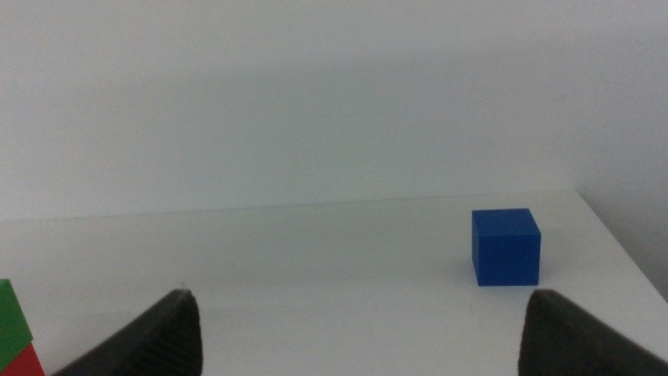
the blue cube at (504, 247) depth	0.447 metres
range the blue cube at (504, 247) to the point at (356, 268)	0.141 metres
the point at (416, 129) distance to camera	0.623 metres
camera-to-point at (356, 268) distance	0.513 metres
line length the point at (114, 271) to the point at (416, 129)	0.368 metres
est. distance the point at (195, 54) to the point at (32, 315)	0.321 metres
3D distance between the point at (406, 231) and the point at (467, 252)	0.076 metres
